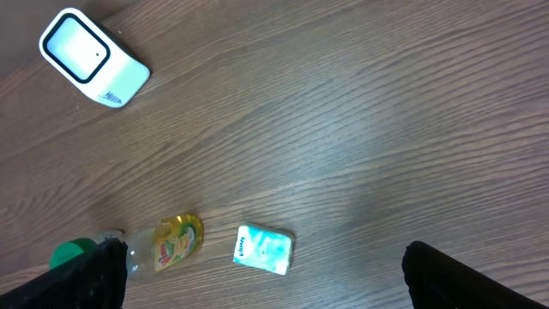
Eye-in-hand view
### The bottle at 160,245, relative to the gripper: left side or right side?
Compared with the jaws, the bottle at 160,245 is off to the left.

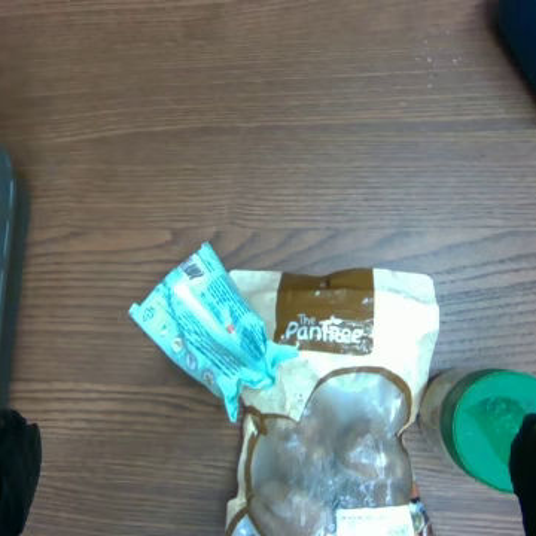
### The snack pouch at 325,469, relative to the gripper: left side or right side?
Compared with the jaws, the snack pouch at 325,469 is off to the right.

